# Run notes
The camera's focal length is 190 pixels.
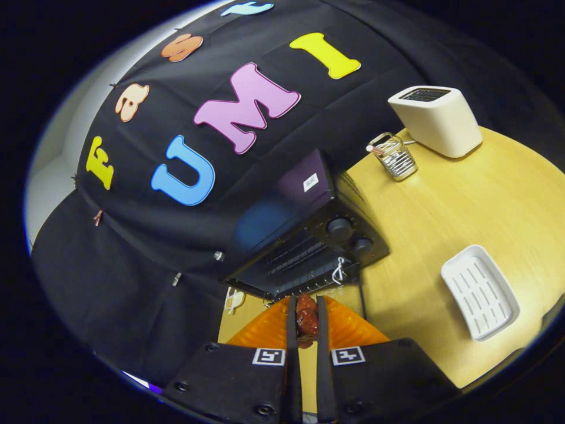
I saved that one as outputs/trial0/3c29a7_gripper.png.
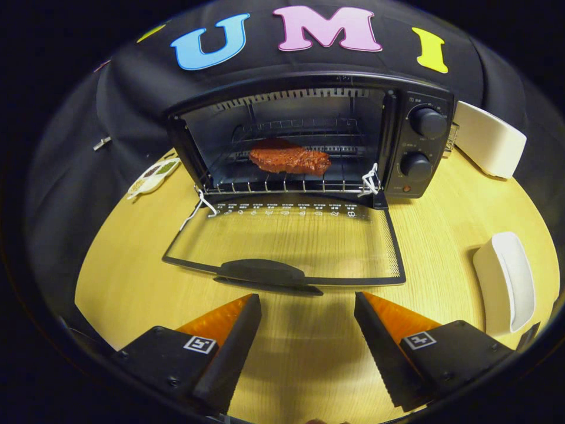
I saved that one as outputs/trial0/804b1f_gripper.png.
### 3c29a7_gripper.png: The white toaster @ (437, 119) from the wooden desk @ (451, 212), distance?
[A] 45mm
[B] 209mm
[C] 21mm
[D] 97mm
[B] 209mm

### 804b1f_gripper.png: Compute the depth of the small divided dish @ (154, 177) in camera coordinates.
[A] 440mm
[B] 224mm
[A] 440mm

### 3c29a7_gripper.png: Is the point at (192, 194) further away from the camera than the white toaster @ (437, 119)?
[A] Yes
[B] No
[A] Yes

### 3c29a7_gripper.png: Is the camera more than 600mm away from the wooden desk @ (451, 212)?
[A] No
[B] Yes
[A] No

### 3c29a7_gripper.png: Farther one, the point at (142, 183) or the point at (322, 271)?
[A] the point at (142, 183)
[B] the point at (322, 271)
[A] the point at (142, 183)

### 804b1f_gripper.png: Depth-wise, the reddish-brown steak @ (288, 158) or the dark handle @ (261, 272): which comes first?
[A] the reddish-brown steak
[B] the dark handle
[B] the dark handle

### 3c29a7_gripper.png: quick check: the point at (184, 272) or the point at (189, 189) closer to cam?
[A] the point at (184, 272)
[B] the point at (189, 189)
[B] the point at (189, 189)

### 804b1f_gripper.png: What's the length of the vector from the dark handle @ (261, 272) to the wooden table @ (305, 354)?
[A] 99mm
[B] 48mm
[A] 99mm

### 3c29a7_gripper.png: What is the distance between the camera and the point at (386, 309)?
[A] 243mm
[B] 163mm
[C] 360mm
[A] 243mm

